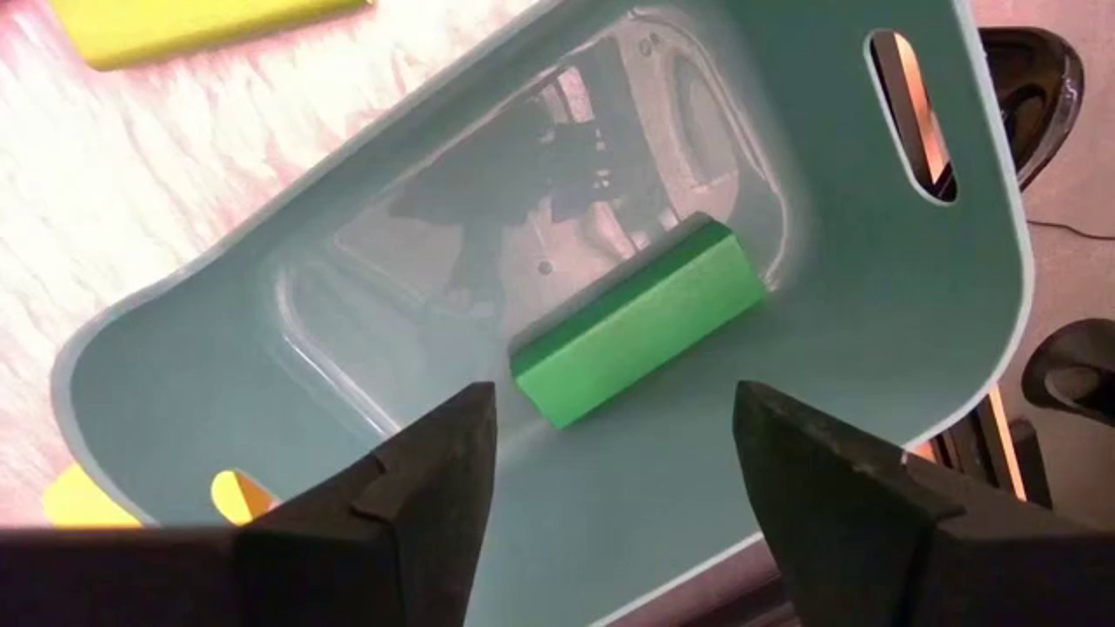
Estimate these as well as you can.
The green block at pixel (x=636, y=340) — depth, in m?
0.202 meters
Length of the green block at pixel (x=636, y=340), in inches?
3.6 inches
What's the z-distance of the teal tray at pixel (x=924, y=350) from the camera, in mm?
154 millimeters
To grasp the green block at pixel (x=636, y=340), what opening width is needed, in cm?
3.2 centimeters
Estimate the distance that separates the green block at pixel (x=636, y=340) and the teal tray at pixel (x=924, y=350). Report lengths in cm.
8.6 centimeters
